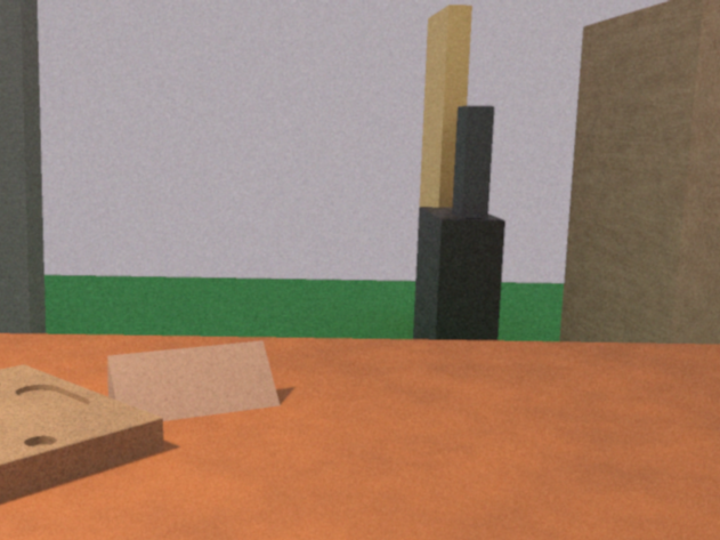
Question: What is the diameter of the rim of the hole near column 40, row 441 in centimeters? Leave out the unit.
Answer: 1.8

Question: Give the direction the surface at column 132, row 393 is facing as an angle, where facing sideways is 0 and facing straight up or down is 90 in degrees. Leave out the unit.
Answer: 37

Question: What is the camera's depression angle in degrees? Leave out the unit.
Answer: 9

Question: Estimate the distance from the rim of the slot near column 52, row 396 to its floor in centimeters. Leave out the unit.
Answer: 0.4

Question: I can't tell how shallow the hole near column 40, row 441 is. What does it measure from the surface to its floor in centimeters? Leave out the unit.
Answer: 0.5

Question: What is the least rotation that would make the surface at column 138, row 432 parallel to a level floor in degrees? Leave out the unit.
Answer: 89

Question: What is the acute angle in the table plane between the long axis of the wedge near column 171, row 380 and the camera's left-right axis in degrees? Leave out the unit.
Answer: 31

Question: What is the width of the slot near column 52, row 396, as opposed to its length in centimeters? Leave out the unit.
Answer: 2.9

